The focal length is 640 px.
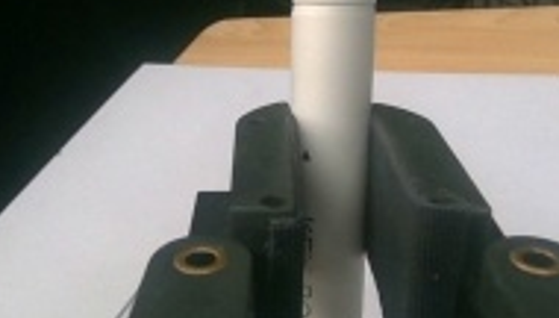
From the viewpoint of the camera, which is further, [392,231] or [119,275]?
[119,275]

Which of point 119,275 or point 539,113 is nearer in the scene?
point 539,113

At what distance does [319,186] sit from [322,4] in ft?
0.09

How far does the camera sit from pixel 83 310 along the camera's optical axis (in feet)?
1.30

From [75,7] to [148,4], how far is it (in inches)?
6.46

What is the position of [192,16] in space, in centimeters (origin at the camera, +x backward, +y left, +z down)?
(-133.2, 18.4, -30.3)

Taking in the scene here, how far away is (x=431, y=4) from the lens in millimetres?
1615

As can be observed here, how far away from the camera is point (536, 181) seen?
0.33 meters

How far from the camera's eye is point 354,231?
97 mm

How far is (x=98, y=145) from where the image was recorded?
0.54 metres

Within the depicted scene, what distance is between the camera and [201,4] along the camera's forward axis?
1349 mm

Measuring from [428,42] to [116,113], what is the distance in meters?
0.27

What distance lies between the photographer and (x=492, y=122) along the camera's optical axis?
36.9 cm

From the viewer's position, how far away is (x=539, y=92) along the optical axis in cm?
37.1

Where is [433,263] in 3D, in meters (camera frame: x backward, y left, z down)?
(-0.076, -0.018, 0.012)

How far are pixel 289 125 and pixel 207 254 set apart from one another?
2.9 centimetres

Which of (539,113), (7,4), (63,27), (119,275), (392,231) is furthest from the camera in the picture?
(63,27)

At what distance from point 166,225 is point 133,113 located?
158 millimetres

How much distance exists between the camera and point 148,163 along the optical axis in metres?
0.49

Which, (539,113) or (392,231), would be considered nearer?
(392,231)

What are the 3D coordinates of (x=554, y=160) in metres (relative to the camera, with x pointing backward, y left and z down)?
(-0.332, -0.140, 0.000)

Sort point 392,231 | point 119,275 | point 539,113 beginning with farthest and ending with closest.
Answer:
point 119,275 → point 539,113 → point 392,231

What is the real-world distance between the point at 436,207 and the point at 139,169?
16.94 inches
